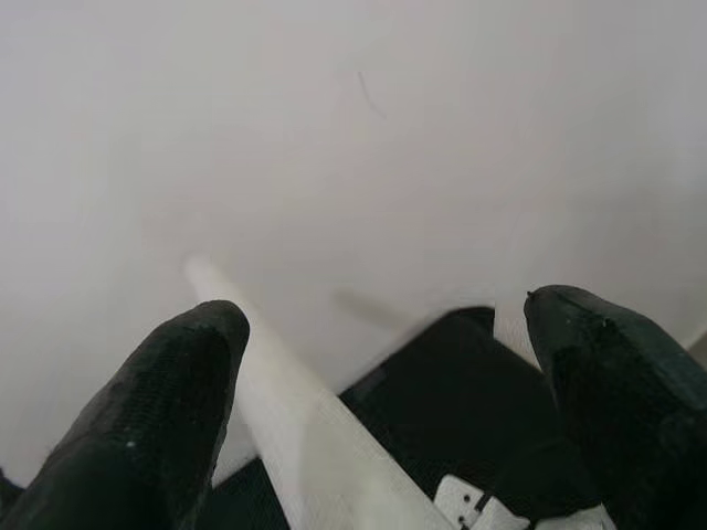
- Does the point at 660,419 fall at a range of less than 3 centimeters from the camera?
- no
